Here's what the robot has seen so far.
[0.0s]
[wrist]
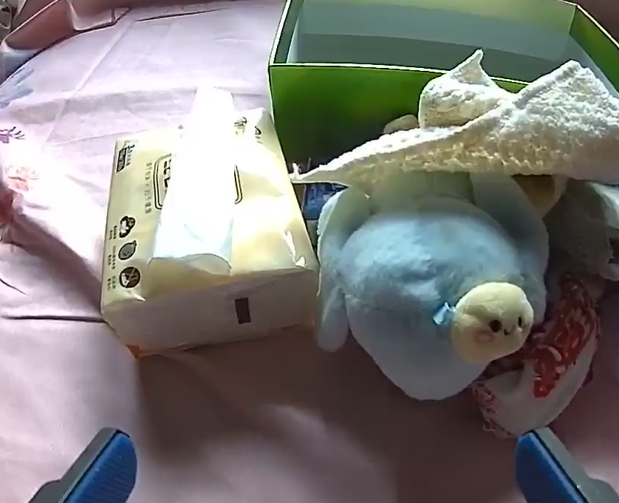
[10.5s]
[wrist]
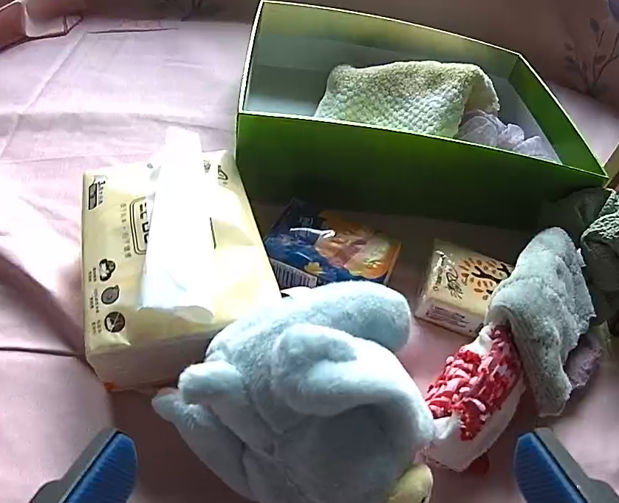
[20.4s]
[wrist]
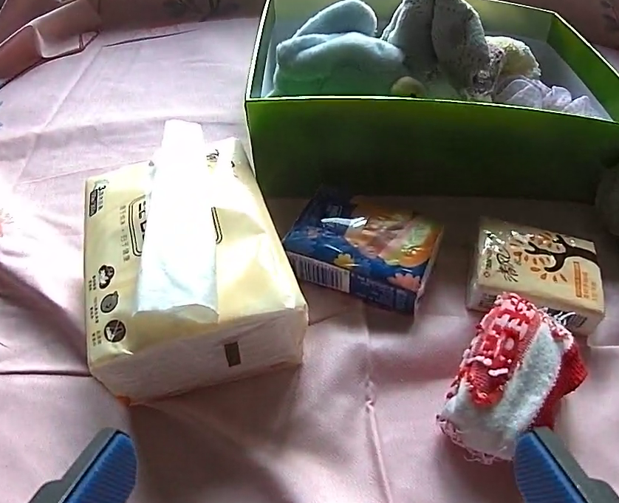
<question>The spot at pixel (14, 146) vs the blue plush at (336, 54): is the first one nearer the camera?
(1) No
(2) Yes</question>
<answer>1</answer>
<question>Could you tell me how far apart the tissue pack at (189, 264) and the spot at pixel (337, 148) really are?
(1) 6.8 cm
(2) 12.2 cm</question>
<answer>2</answer>
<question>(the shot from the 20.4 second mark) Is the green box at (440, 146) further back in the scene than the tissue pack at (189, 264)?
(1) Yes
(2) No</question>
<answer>1</answer>
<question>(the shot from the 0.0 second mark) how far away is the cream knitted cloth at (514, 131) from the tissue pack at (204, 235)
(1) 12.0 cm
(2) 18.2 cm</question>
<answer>1</answer>
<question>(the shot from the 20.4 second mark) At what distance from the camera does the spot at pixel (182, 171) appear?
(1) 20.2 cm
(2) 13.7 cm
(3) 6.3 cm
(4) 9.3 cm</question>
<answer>1</answer>
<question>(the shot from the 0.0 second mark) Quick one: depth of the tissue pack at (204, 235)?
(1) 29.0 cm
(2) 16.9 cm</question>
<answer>2</answer>
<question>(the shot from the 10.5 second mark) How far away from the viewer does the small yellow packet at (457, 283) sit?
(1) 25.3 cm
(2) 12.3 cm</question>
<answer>1</answer>
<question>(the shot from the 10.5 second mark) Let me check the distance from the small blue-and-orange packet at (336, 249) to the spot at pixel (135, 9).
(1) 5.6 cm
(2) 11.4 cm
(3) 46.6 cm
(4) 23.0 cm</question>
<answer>3</answer>
